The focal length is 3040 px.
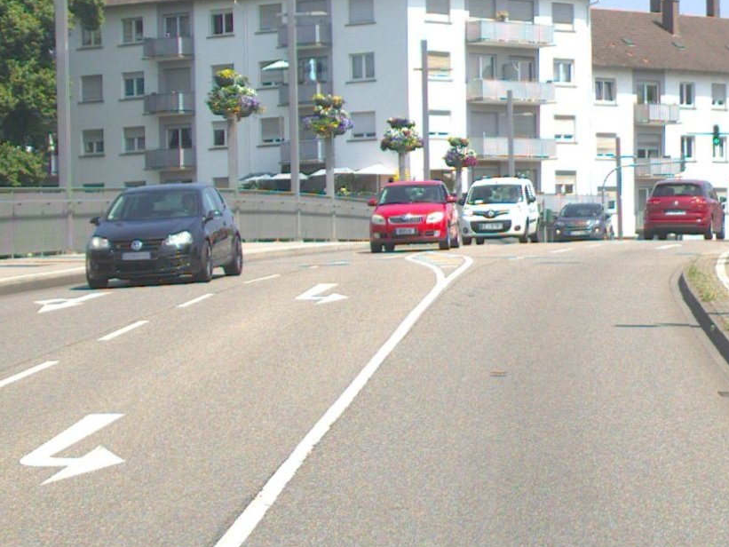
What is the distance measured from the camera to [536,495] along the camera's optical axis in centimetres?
1702

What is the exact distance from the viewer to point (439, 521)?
15.9 meters

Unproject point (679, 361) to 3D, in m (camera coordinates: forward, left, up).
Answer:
(27.35, -2.84, -0.79)

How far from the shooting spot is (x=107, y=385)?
25008 millimetres

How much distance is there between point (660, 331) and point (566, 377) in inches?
236

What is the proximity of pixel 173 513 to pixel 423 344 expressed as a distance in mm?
13472

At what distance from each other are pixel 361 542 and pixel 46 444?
18.6 feet

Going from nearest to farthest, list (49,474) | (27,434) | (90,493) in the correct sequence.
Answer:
1. (90,493)
2. (49,474)
3. (27,434)

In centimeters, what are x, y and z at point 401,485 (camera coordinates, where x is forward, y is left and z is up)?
(1753, -21, -121)

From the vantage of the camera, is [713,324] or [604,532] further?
[713,324]

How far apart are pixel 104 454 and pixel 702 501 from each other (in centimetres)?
435

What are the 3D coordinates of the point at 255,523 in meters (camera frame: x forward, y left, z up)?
(15.52, 0.56, -1.27)

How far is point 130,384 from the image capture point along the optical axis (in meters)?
25.0

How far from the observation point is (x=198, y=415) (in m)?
22.1

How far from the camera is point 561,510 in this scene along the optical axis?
16.2 m

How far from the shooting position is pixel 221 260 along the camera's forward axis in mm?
44618

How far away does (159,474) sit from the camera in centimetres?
1804

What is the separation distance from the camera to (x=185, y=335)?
30.9m

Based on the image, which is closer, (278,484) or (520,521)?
(520,521)

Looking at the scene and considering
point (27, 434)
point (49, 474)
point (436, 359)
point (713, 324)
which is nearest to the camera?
point (49, 474)

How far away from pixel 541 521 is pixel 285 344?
44.7 feet

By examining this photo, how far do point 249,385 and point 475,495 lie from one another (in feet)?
25.5
